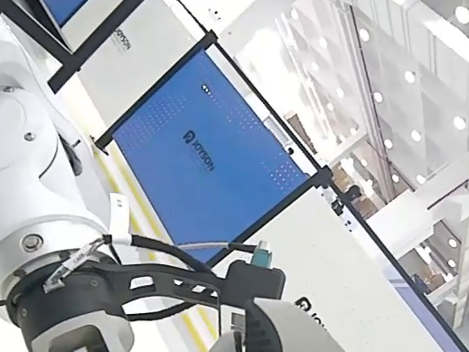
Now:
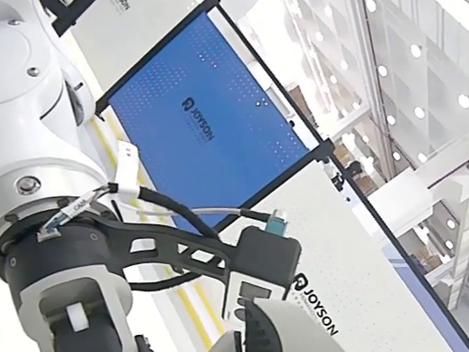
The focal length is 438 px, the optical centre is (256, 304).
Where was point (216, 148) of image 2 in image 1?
[217, 177]
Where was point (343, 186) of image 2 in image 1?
[343, 211]
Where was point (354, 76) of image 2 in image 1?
[350, 103]
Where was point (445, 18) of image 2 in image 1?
[436, 44]
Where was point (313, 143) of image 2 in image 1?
[311, 170]
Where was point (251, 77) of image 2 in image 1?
[249, 109]
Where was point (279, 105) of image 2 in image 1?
[277, 134]
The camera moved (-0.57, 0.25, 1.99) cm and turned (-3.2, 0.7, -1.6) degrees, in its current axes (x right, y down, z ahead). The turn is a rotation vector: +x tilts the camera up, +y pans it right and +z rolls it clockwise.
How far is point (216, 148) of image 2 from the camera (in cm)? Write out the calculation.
Same point in image 1: (217, 177)
Lens distortion: small
Corrected for the turn = (217, 177) rotated by (3.2, -0.7, 1.6) degrees = (215, 149)
Parallax in x = 215 - 216 = -1 px, too small to triangulate
Estimated depth ≈ 213.0 cm
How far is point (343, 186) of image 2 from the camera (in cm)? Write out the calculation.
Same point in image 1: (343, 211)
Lens distortion: small
Corrected for the turn = (343, 211) rotated by (3.2, -0.7, 1.6) degrees = (342, 188)
Parallax in y = 188 - 186 = 2 px, too small to triangulate
Estimated depth ≈ 206.1 cm
